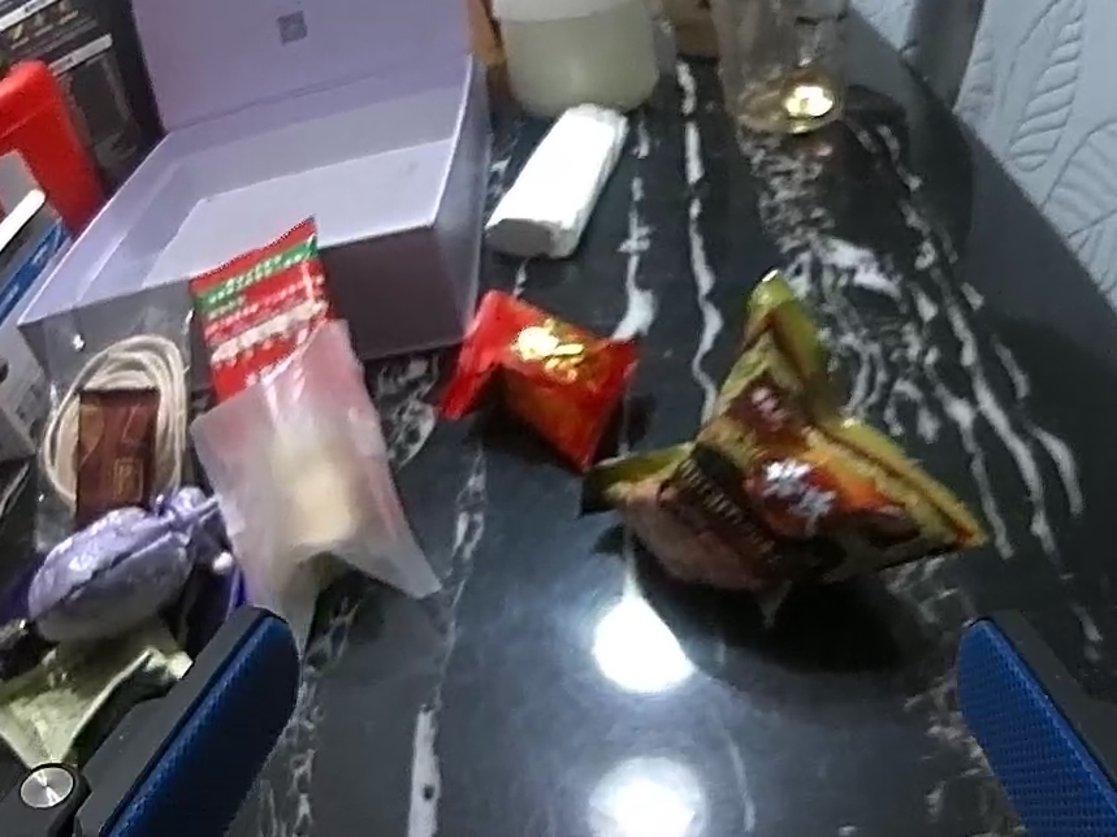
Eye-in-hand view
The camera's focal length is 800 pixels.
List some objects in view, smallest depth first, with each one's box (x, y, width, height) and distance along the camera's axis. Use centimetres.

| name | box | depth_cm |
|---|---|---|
| brown snack bag | [588, 273, 398, 318] | 18.3 |
| purple wrapped snack | [27, 487, 199, 156] | 20.0 |
| translucent plastic pouch | [191, 321, 249, 300] | 23.8 |
| brown snack bag | [74, 387, 87, 141] | 26.0 |
| red snack packet | [438, 291, 199, 179] | 27.0 |
| red snack packet | [190, 220, 143, 182] | 28.3 |

